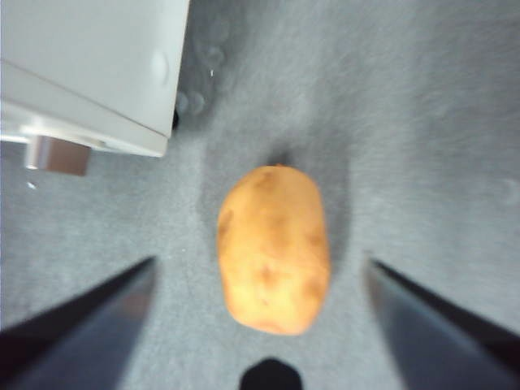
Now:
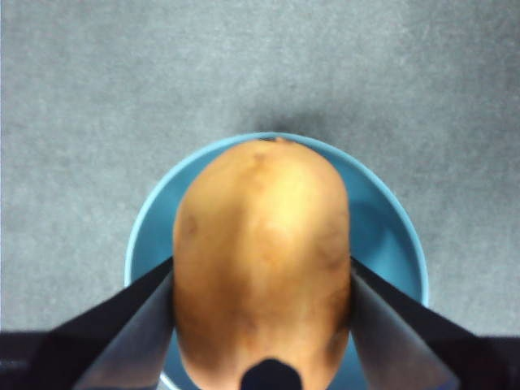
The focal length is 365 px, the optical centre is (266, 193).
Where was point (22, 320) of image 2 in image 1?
out of view
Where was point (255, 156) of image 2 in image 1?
moved
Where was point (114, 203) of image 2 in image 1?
out of view
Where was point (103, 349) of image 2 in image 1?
on the gripper
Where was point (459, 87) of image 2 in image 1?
out of view
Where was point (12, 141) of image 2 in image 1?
out of view
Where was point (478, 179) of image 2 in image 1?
out of view
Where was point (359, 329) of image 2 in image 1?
on the gripper
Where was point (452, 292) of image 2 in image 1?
out of view
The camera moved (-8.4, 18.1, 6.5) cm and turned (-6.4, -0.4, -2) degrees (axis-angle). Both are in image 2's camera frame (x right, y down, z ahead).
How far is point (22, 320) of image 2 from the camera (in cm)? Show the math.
In image 1: out of view, so can't triangulate
Depth ≈ 23.4 cm
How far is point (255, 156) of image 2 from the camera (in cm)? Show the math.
In image 1: it moved, so can't triangulate
Depth ≈ 10.3 cm
